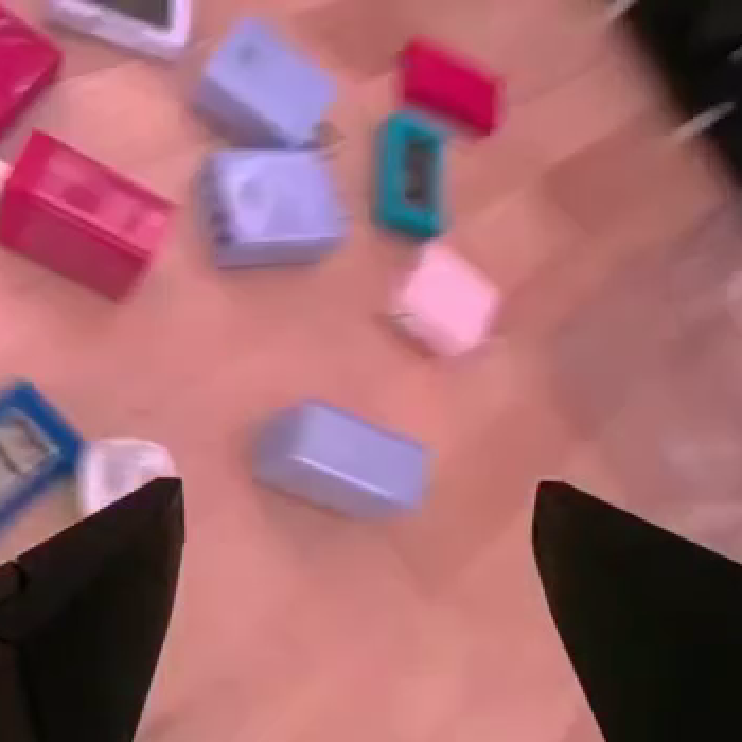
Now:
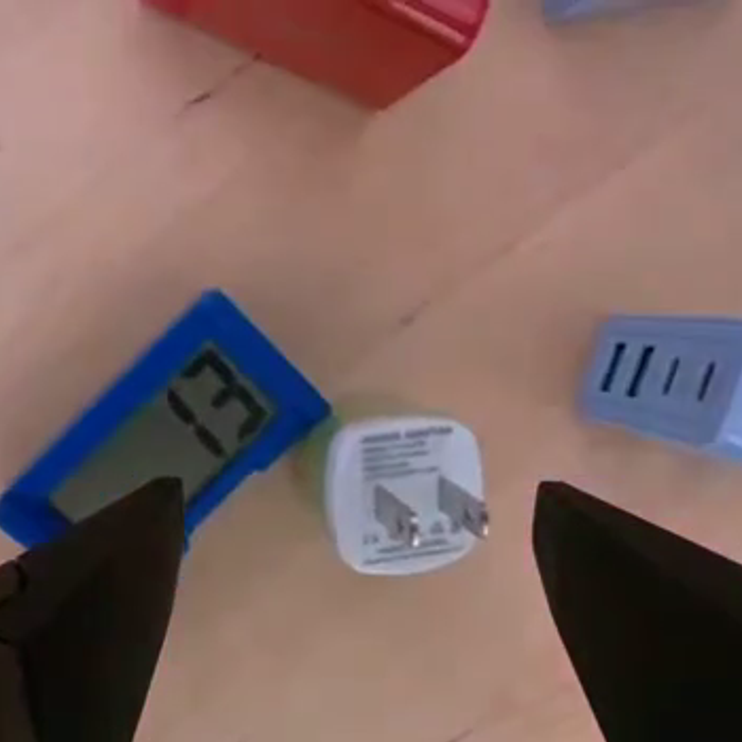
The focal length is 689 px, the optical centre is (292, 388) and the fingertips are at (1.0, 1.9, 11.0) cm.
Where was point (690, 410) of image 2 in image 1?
[284, 448]
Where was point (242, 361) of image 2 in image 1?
[37, 420]
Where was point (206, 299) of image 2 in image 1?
[16, 383]
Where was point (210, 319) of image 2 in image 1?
[18, 393]
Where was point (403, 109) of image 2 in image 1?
[137, 306]
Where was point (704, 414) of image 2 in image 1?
[287, 446]
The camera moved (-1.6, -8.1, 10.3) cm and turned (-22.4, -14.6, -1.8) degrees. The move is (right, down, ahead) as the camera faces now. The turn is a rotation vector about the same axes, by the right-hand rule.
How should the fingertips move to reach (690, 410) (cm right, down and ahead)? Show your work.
In image 1: (284, 448)
Lens distortion: small
Corrected for the turn = (284, 448) rotated by (22.4, 14.6, 1.8) degrees = (472, 170)
Shift in y = 170 − 410 = -240 px
Pixels from centre = 170 − 388 = -218 px
Depth = (focal length × move down − pixels from centre × move ahead) / shift = (689 × (-8.1) − (-218) × 10.3) / (-240) = (-5580.9 − (-2245.4)) / (-240) = -3335.5 / (-240) = 13.9 cm
Right of the camera = (x − centre x) × depth / focal length = (690 − 292) × 13.9 / 689 = 8.0 cm
Down from the camera = (y − centre y) × depth / focal length = (410 − 388) × 13.9 / 689 = 0.4 cm
From the fingertips = (right, down, depth) − fingertips = (8.0, 0.4, 13.9) − (1.0, 1.9, 11.0) = (7.0, -1.5, 2.9) cm
Between the fingers? no
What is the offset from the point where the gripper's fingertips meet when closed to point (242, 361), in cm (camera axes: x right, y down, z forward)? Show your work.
In image 1: (37, 420)
Lens distortion: small
Corrected for the turn = (37, 420) rotated by (22.4, 14.6, 1.8) degrees = (219, 140)
Shift in y = 140 − 361 = -221 px
Pixels from centre = 140 − 388 = -248 px
Depth = (focal length × move down − pixels from centre × move ahead) / shift = (689 × (-8.1) − (-248) × 10.3) / (-221) = (-5580.9 − (-2554.4)) / (-221) = -3026.5 / (-221) = 13.7 cm
Right of the camera = (x − centre x) × depth / focal length = (242 − 292) × 13.7 / 689 = -1.0 cm
Down from the camera = (y − centre y) × depth / focal length = (361 − 388) × 13.7 / 689 = -0.5 cm
From the fingertips = (right, down, depth) − fingertips = (-1.0, -0.5, 13.7) − (1.0, 1.9, 11.0) = (-2.0, -2.4, 2.7) cm
Between the fingers? no
